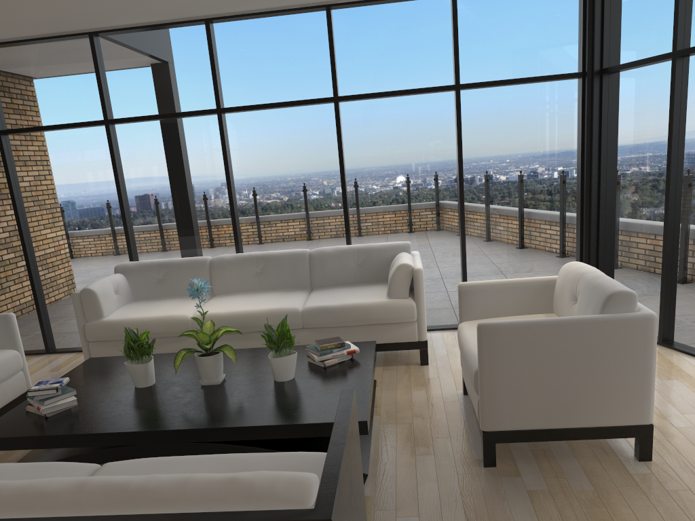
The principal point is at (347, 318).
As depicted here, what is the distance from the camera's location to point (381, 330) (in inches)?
175

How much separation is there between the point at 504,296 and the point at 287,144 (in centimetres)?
243

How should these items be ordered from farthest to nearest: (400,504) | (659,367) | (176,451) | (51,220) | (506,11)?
1. (51,220)
2. (506,11)
3. (659,367)
4. (176,451)
5. (400,504)

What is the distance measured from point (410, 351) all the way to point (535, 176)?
181cm

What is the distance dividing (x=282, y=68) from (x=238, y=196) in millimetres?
1115

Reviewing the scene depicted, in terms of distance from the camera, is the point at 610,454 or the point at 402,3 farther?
the point at 402,3

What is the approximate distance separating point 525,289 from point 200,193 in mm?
2999

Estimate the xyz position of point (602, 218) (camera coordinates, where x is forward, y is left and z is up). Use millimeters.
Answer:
(4908, -2088, 812)

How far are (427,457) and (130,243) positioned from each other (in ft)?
11.6

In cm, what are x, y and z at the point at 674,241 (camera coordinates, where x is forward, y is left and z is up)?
(427, -233, 55)

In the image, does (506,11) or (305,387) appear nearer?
(305,387)

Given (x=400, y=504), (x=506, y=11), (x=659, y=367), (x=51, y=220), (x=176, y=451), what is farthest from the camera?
(x=51, y=220)

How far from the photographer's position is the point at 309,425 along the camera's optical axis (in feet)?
9.37

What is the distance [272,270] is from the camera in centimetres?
499

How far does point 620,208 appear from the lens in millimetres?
4742

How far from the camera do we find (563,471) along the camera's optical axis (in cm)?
291

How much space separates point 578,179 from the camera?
4.97 meters

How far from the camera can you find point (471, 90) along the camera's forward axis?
485cm

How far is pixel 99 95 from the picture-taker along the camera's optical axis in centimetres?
504

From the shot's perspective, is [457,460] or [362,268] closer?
[457,460]

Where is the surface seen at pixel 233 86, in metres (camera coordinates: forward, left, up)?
(4.99, 0.95, 1.93)

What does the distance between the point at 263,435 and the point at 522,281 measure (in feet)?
6.08

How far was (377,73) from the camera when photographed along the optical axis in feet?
16.0
